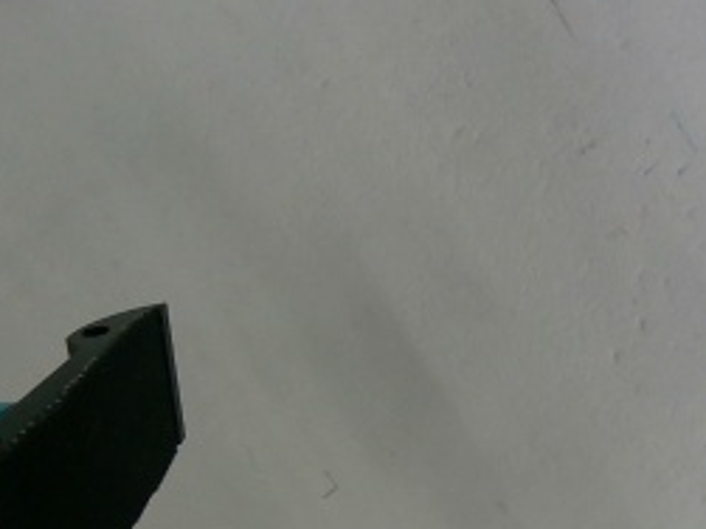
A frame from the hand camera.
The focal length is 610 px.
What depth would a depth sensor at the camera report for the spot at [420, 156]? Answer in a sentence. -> It's roughly 17.9 cm from the lens.
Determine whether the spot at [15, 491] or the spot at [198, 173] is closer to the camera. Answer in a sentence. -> Pretty sure it's the spot at [15, 491].
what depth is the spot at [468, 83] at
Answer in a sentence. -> That's 17.8 cm.
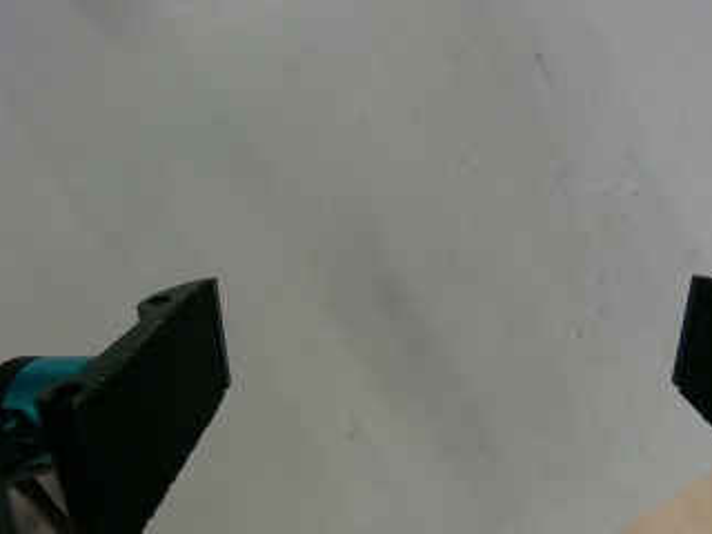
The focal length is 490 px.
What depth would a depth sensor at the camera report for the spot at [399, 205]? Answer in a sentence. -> It's roughly 18.2 cm from the lens.
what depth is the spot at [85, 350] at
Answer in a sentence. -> That's 19.0 cm.
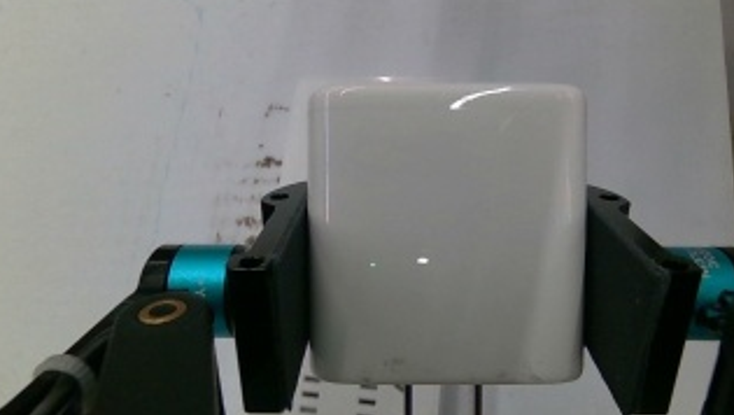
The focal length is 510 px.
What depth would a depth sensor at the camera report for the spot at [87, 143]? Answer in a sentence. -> It's roughly 31.8 cm from the lens.
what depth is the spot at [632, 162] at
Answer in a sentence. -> That's 24.9 cm.
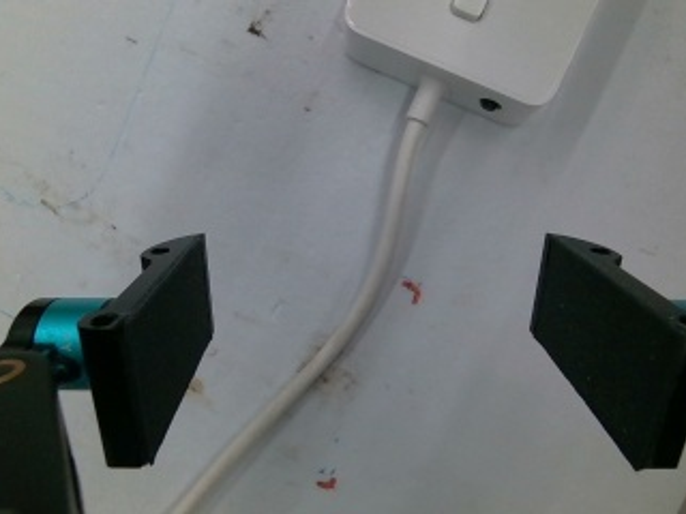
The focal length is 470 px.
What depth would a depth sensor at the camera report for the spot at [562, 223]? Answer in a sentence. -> It's roughly 20.5 cm from the lens.
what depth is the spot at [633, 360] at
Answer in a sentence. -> That's 7.9 cm.
